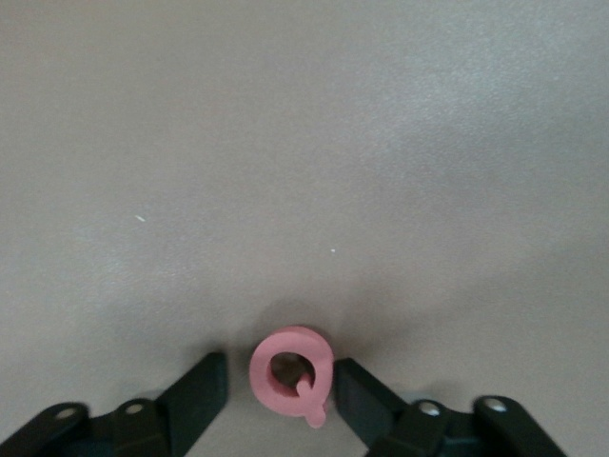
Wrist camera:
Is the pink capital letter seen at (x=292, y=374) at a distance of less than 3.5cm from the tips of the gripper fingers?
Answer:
yes
